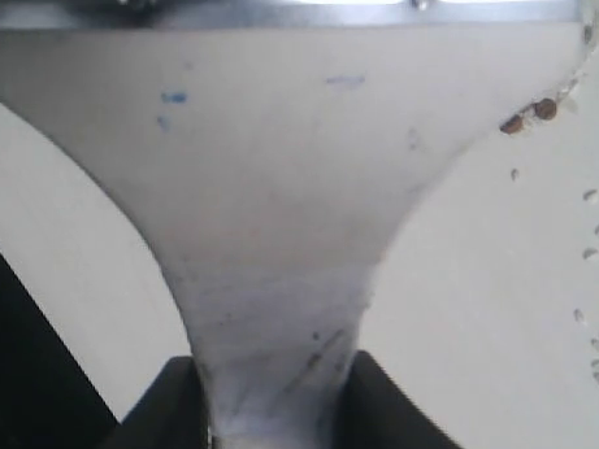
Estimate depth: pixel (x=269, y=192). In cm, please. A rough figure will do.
It's roughly 9cm from the lens.
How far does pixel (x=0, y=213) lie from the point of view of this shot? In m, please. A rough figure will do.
Its depth is about 0.33m.
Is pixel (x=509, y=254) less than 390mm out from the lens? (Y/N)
Y
